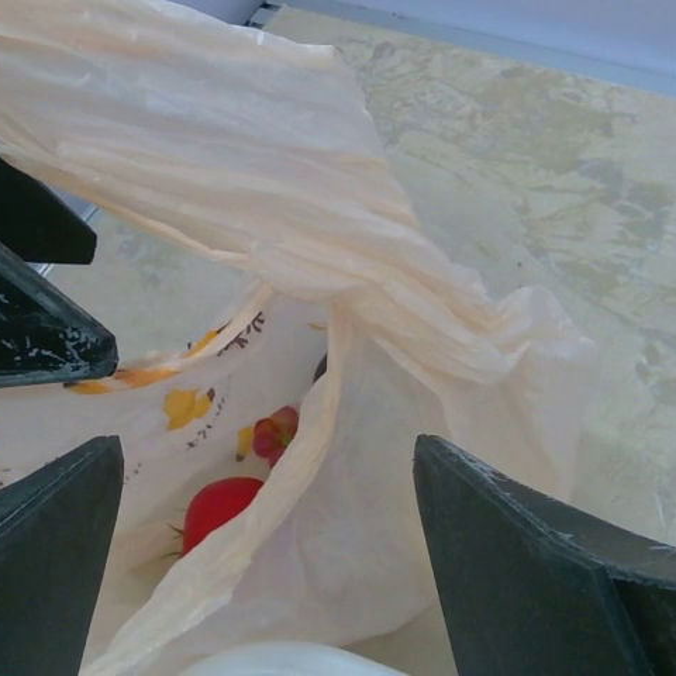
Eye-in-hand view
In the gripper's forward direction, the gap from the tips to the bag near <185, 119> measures 7.4 centimetres.
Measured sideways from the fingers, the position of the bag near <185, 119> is 2.2 centimetres left.
